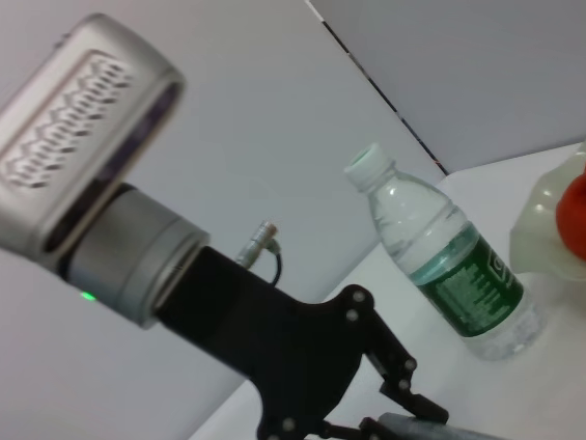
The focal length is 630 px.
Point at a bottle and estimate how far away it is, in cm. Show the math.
Pixel: (429, 238)
Edges: (357, 156), (524, 346)
Size in pixels = √((524 − 357)² + (346 − 156)²) = 253 px
Actual size ≈ 17.8 cm
Distance = focal length × actual size ÷ size in pixels = 630 × 17.8 ÷ 253 = 44.3 cm
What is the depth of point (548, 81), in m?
0.646
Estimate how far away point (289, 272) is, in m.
0.881
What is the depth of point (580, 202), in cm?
43.1
